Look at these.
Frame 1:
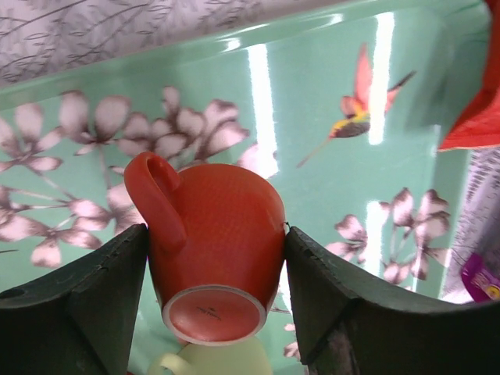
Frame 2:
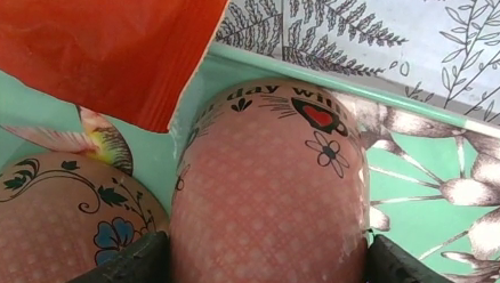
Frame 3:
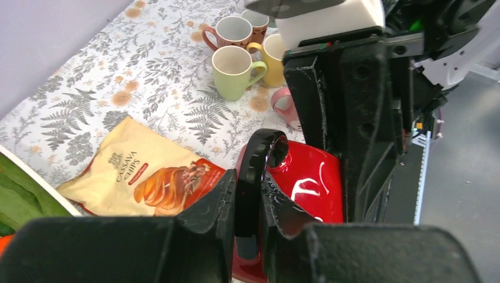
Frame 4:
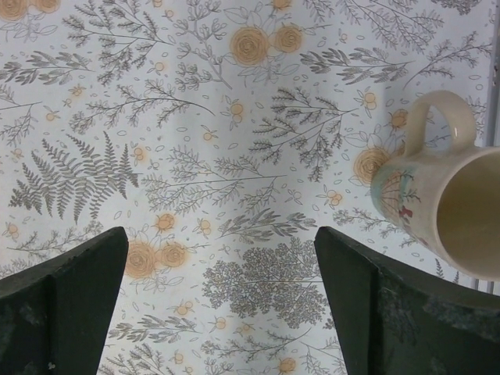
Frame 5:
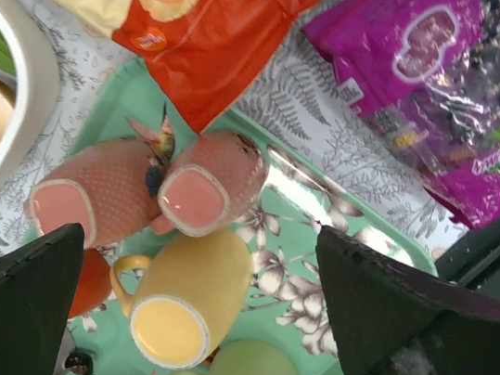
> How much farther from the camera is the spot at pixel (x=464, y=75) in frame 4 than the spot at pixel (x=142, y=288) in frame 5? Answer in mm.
93 mm.
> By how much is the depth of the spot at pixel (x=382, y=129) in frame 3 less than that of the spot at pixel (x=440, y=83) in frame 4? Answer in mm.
204 mm.
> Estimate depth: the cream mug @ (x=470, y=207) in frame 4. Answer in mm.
321 mm.
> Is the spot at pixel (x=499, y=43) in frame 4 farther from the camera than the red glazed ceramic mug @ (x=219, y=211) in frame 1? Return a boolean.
True
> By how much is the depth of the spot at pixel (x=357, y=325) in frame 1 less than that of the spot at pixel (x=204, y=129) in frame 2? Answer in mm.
83 mm.
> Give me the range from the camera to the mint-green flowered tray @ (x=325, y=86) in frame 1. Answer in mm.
191 mm.
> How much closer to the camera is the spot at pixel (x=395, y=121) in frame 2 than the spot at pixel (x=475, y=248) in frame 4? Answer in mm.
99 mm.
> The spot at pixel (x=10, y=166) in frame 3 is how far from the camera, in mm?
410 mm.
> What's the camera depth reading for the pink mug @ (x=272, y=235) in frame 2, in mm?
121 mm.
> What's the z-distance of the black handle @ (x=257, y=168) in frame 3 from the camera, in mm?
128 mm.
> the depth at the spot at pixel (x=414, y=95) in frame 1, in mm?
210 mm.
